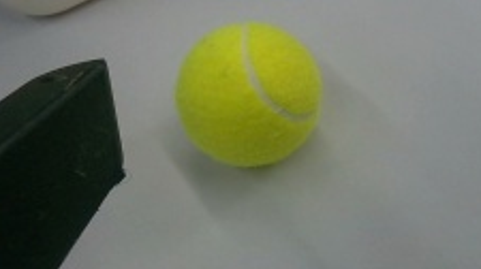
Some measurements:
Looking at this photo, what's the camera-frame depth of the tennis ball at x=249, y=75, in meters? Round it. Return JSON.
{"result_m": 0.19}

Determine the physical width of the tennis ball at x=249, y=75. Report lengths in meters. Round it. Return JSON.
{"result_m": 0.06}

